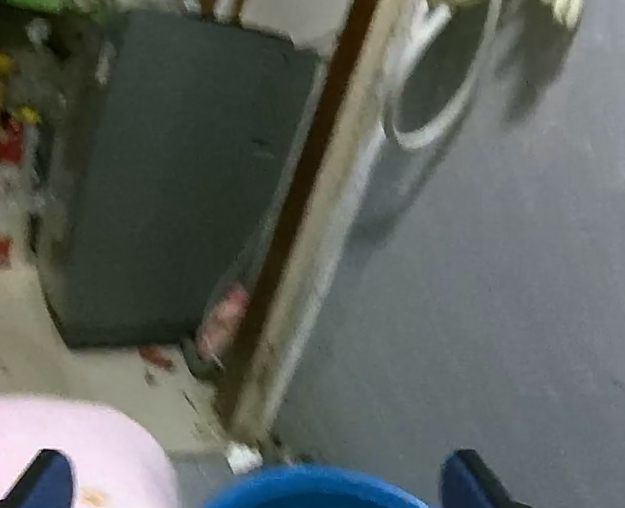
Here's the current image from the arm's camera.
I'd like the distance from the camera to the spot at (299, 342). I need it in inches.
Looks like 36.5 in.

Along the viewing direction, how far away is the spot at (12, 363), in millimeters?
It's 930 mm away.

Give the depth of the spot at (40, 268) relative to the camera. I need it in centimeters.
It's roughly 131.1 cm from the lens.

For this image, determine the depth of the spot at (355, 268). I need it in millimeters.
921 mm or so.

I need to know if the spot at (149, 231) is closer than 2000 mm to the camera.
Yes.

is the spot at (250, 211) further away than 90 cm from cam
Yes.

